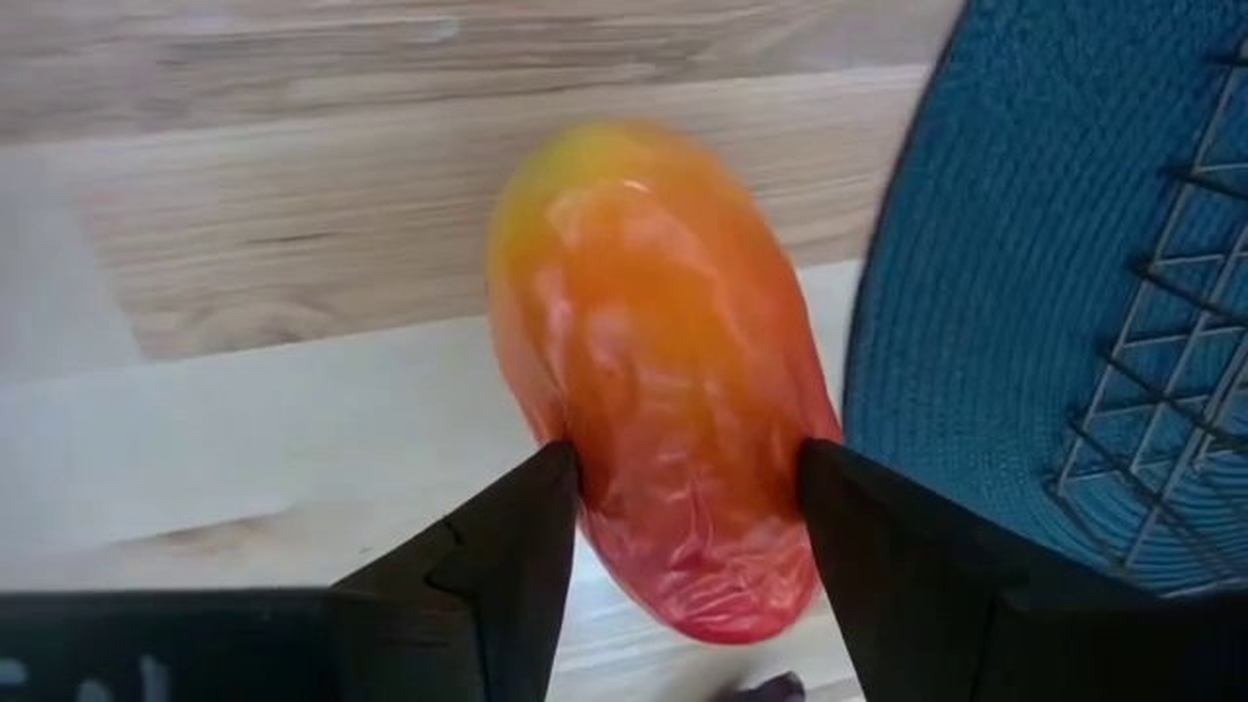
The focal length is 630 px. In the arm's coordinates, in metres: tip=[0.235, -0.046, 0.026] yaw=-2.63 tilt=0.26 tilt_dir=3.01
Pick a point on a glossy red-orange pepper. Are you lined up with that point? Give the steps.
Glossy red-orange pepper: pixel (652, 324)
Going straight down, the gripper lands at: (688, 467)
Gap right in the picture ≈ -0.005 m
Gap up in the picture ≈ 0.027 m
Picture right, in the arm's axes = (cos(yaw), sin(yaw)) = (cos(-2.63), sin(-2.63)) = (-0.872, -0.490)
Picture up, in the arm's axes = (-sin(yaw), cos(yaw)) = (0.490, -0.872)
Move = gap right · picture right + gap up · picture up = -0.005 · (-0.872, -0.490) + 0.027 · (0.490, -0.872) = (0.018, -0.021) m
Goal = tip + move = (0.235, -0.046) + (0.018, -0.021) = (0.253, -0.067) m
Length of the move = √(0.018² + (-0.021)²) = 0.028 m
Lined up (within 0.02 m)? 0.028 ≥ 0.02, so no
